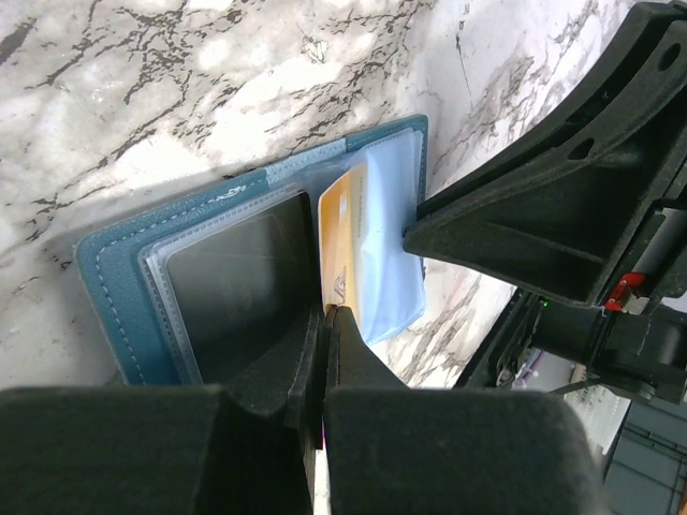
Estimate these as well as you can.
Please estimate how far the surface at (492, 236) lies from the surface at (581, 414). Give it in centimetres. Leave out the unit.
93.0
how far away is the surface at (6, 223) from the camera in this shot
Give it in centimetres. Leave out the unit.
8.8
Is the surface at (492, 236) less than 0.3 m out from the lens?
Yep
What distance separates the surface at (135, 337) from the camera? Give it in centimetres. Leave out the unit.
10.3
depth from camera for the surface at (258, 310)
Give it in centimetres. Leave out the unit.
13.0
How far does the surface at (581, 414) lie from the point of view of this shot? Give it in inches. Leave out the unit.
36.0
